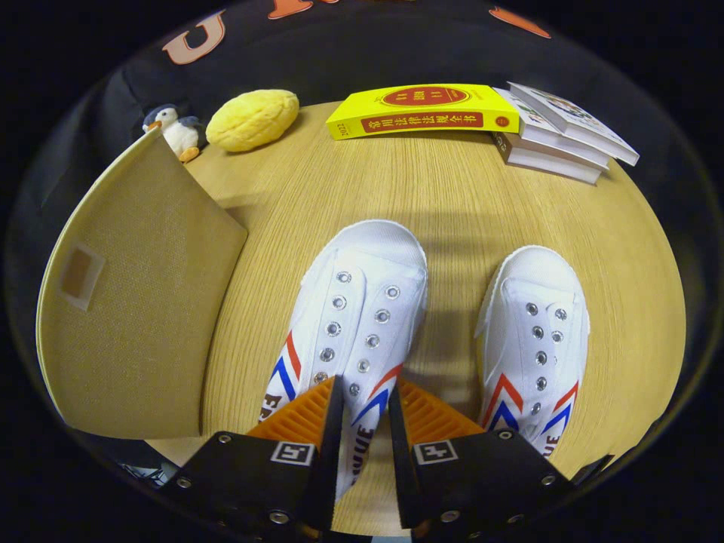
From the lens, the yellow book at [424, 111] is about 25 centimetres away.
The counter at [461, 204] has a depth from the camera of 23 centimetres.
Of the surface at [272, 150] and the surface at [182, 179], the one farther from the camera is the surface at [272, 150].
Between the surface at [464, 354] and the surface at [201, 130], the one that comes first in depth is the surface at [464, 354].
Taking depth into account, the counter at [461, 204] and the yellow book at [424, 111] are 16 centimetres apart.
The surface at [435, 377] appears at a camera distance of 15 centimetres.
The z-distance from the camera to the surface at [243, 207] is 29 centimetres.
The range from the camera to the surface at [360, 104] is 30 centimetres.
